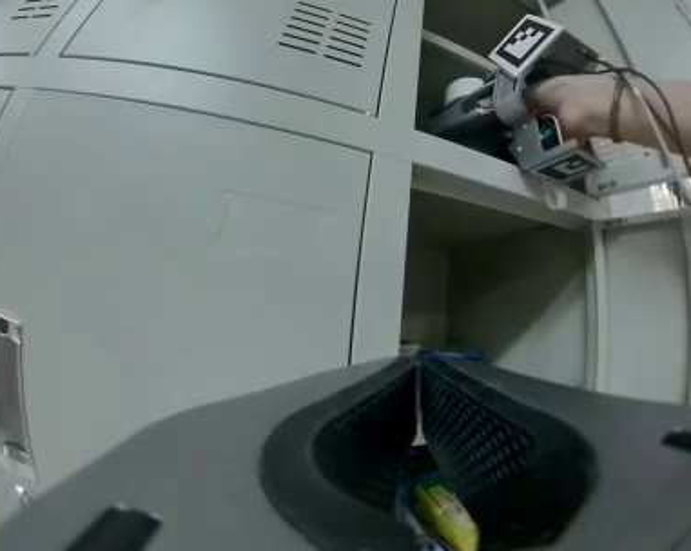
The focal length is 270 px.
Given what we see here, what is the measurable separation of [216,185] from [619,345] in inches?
15.54

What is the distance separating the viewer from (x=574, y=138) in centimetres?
16.2

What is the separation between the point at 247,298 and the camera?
6.08 inches

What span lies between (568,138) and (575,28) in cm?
31.8

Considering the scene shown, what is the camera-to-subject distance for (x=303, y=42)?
16.5cm

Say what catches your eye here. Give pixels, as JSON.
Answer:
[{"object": "packets", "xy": [441, 528]}]

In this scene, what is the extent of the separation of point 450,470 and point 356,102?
0.710ft

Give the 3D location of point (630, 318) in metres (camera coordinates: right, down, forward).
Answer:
(0.296, 0.064, 0.199)

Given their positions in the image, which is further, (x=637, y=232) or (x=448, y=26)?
(x=448, y=26)

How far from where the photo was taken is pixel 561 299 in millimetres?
315

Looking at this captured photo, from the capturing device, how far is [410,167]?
178 mm

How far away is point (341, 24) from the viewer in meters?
0.171

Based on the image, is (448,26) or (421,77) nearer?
(421,77)

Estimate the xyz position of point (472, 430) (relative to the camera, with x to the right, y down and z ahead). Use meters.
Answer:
(0.037, 0.051, 0.078)

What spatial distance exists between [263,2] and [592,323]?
1.497 feet

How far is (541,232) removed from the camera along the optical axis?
1.156ft

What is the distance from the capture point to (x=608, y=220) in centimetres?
21.3

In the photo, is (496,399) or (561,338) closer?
(496,399)
